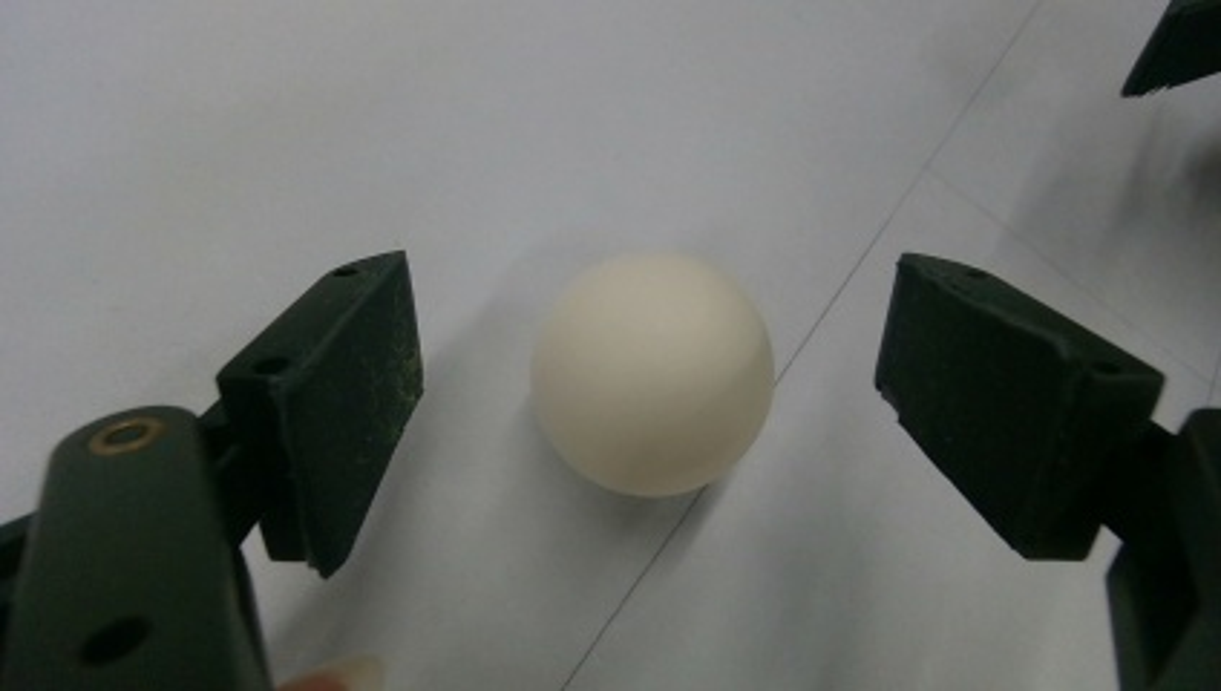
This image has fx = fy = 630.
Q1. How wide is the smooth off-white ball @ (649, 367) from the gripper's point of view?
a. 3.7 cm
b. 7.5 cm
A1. a.

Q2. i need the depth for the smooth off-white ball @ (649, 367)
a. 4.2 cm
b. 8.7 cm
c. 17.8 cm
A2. b.

